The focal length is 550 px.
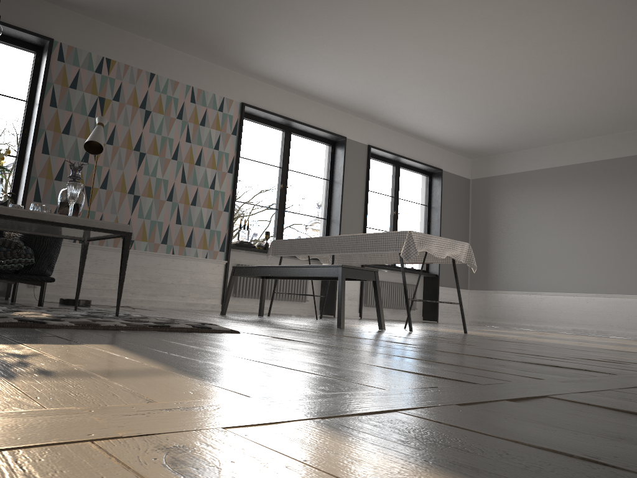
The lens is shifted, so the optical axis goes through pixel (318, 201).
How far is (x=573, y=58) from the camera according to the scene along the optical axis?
19.8 ft

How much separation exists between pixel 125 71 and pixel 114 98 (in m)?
0.34

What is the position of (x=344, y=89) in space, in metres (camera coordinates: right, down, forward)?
(0.35, -1.49, 7.37)

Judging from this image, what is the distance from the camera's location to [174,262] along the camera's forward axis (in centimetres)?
625

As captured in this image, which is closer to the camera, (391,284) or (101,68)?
(101,68)

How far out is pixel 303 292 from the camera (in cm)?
764

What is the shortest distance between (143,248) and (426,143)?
5293mm

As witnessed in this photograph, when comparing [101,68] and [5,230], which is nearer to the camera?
[5,230]

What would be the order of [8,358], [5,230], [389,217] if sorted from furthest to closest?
[389,217]
[5,230]
[8,358]

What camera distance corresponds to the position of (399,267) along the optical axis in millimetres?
8974

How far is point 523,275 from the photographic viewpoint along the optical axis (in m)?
9.07

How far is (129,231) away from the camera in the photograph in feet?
9.71

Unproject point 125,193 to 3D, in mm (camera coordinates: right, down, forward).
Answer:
(-2089, -81, 5973)

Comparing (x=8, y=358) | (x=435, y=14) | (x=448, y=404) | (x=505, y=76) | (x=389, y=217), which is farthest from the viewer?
(x=389, y=217)

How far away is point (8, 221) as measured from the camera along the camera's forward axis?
2750 mm

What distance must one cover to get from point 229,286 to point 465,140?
5.46 m

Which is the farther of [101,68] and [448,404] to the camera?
[101,68]

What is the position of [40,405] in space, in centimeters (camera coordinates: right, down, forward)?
(-37, 27, 73)

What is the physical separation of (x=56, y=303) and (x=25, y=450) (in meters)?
5.04

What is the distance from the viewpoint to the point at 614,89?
22.1 ft

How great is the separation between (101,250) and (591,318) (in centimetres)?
684

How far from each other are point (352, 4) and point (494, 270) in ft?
19.3

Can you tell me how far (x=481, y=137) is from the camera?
892cm
